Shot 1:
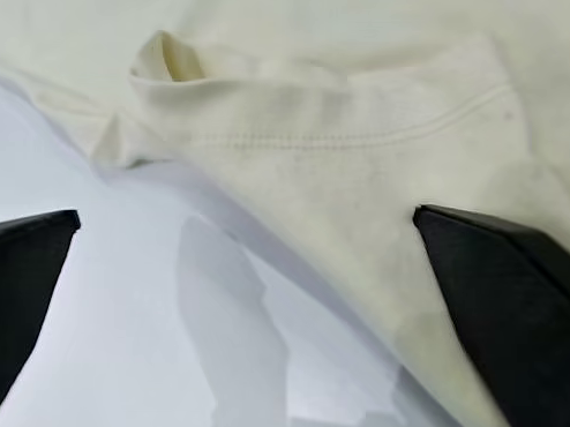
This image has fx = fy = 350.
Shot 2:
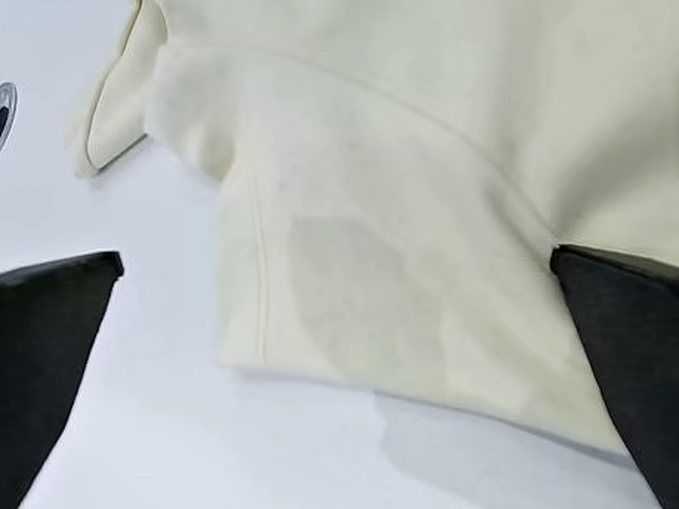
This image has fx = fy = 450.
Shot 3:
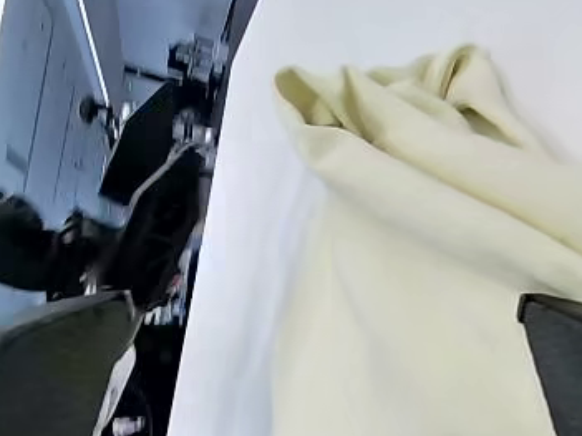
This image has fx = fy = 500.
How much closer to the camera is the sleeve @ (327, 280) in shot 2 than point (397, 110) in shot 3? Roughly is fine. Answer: 0.04 metres.
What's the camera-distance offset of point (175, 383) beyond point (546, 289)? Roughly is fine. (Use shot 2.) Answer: About 0.07 metres.
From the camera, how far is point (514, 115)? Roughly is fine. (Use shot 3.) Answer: About 0.14 metres.
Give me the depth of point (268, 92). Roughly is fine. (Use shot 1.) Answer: About 0.12 metres.
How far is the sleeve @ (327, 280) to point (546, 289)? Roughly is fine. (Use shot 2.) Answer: About 0.06 metres.
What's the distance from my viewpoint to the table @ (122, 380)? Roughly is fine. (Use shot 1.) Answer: About 0.13 metres.
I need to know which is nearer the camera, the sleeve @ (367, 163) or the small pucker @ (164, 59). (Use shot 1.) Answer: The sleeve.
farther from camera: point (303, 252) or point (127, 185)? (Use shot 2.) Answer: Point (127, 185).
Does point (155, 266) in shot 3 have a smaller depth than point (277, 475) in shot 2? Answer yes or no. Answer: No.
